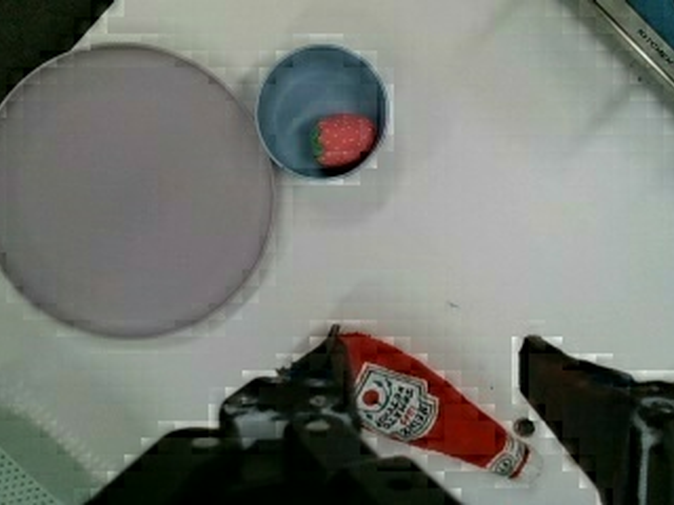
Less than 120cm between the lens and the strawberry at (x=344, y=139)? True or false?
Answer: true
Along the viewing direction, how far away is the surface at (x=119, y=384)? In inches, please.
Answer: 22.2in
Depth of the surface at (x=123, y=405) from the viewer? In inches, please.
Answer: 22.2in
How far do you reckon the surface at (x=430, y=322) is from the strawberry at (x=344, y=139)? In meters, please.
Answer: 0.176m
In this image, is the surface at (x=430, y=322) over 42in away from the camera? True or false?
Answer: false
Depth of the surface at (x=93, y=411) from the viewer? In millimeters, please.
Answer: 562mm
